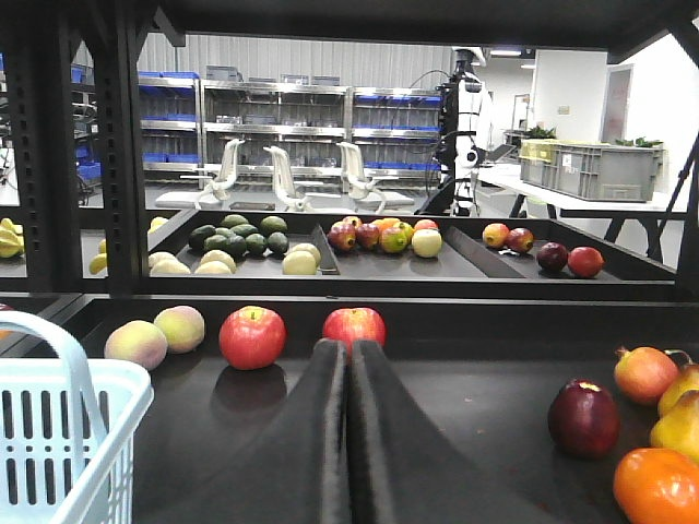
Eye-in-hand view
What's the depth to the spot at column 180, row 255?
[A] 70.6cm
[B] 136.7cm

B

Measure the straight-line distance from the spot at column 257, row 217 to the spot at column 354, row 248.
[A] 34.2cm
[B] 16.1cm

A

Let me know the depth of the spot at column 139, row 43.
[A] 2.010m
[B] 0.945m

B

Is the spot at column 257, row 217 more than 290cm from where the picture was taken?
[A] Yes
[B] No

B

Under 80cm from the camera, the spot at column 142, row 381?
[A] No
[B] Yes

B

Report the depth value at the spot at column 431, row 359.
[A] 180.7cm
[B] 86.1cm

B

